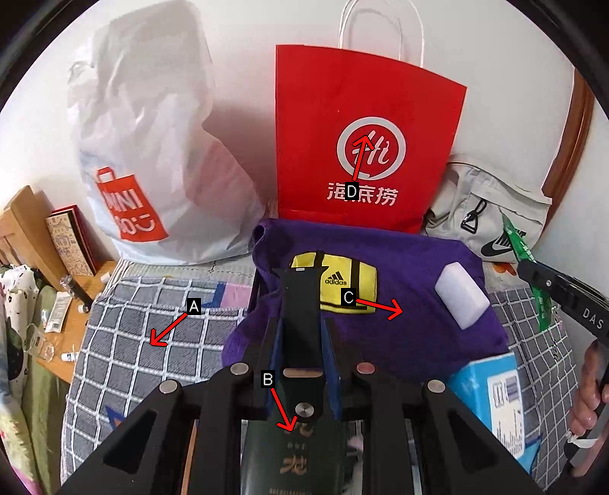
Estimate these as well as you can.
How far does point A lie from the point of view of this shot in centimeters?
23 centimetres.

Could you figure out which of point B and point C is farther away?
Point C.

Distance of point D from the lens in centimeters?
23 centimetres.

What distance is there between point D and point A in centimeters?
35 centimetres.

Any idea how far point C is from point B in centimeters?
20 centimetres.

